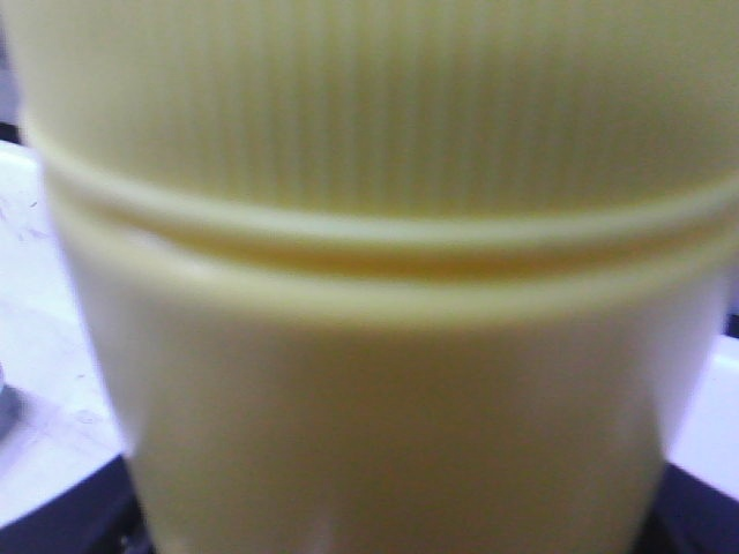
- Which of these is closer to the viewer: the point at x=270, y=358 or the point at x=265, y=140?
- The point at x=270, y=358.
